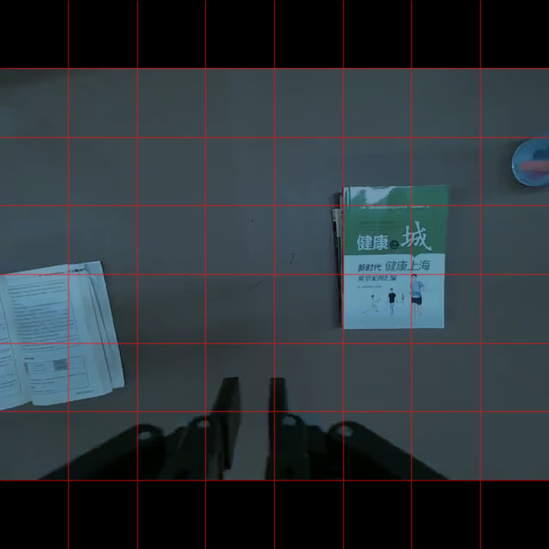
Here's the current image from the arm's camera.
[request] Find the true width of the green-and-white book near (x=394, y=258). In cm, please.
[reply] 17.6 centimeters
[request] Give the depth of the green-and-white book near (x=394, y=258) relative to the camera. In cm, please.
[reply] 55.7 centimeters
